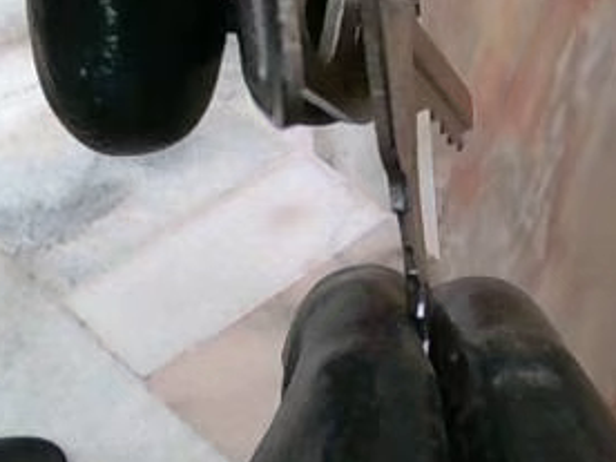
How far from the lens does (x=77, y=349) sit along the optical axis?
0.852m

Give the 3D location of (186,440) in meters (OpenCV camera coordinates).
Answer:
(-0.110, 0.191, 0.822)

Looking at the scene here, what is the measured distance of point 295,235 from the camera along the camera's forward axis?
935mm

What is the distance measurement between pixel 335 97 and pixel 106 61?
2.3 cm

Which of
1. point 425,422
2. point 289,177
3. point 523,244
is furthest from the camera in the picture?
point 289,177

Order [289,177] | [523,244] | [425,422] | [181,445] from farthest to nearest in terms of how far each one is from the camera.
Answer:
[289,177]
[181,445]
[523,244]
[425,422]

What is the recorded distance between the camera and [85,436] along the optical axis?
2.668 feet

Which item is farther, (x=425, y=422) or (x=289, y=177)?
(x=289, y=177)

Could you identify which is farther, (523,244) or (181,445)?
(181,445)

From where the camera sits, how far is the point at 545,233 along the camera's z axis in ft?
1.775

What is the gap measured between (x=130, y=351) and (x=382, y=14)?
0.798 m

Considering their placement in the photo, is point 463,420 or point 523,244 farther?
point 523,244

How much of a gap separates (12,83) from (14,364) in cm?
31.8

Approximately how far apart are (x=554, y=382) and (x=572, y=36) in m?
0.500

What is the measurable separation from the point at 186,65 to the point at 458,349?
0.131 feet

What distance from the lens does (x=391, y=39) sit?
0.088m

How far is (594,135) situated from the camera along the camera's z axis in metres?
0.492

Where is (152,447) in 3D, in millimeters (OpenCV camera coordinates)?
(-139, 195, 815)

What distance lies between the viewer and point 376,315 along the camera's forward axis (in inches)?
3.34

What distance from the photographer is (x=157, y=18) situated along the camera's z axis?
0.090 m

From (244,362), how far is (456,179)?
29.3 cm

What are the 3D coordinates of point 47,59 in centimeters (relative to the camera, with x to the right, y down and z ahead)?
(-2.6, -1.7, 9.5)

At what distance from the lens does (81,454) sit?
80.6 centimetres
